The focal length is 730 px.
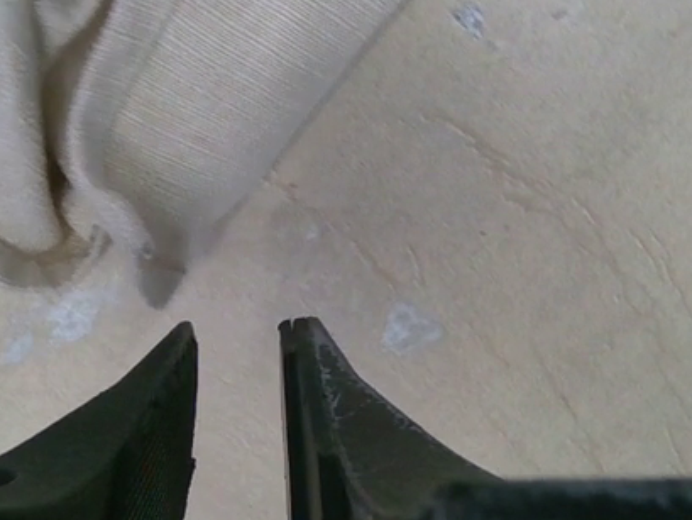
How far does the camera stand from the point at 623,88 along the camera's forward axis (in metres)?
0.184

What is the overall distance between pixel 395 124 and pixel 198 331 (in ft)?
0.249

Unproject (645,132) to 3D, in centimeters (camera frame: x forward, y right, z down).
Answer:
(19.1, 7.6, -3.3)

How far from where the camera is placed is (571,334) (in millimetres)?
218

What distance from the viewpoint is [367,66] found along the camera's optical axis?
0.169 metres

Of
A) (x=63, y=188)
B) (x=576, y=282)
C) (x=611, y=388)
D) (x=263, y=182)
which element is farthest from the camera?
(x=611, y=388)

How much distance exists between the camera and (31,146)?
133mm

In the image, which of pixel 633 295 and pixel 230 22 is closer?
pixel 230 22

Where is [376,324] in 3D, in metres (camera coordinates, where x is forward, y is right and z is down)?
(0.205, 0.008, 0.017)

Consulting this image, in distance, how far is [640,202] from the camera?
0.200 m

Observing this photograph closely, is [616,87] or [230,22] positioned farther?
[616,87]

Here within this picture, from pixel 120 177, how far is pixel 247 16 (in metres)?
0.040

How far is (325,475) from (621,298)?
154 millimetres

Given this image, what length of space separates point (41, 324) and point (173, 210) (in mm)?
64

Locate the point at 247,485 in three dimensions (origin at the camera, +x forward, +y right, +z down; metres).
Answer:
(0.225, -0.031, 0.068)

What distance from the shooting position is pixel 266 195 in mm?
180

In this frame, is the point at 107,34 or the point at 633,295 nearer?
the point at 107,34

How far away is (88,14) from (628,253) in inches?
6.09

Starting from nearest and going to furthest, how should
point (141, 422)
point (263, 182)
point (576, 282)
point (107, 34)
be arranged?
1. point (141, 422)
2. point (107, 34)
3. point (263, 182)
4. point (576, 282)

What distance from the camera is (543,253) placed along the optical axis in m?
0.203

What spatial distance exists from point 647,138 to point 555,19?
0.042 metres

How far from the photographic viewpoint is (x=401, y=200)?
0.188 metres

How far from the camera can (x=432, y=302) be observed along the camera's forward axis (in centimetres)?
20.5
